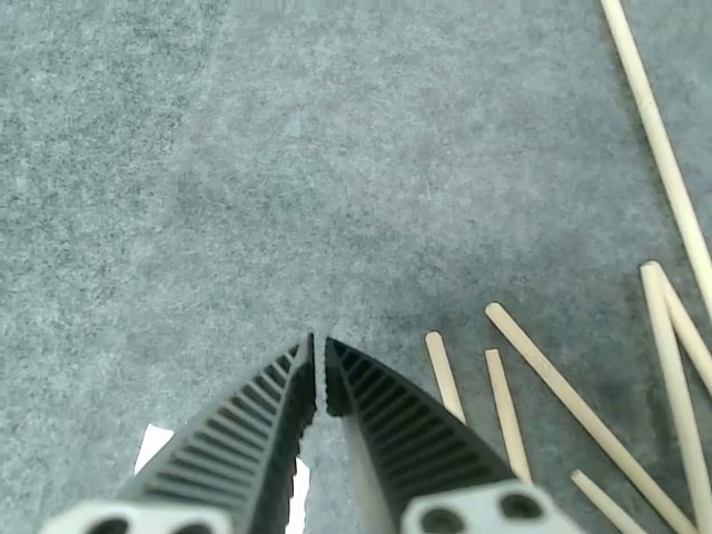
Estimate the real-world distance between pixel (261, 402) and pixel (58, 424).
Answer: 13.0 cm
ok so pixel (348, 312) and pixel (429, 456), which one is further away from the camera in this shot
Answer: pixel (348, 312)
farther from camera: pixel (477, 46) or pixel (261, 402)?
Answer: pixel (477, 46)
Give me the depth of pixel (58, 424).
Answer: 19.0 cm
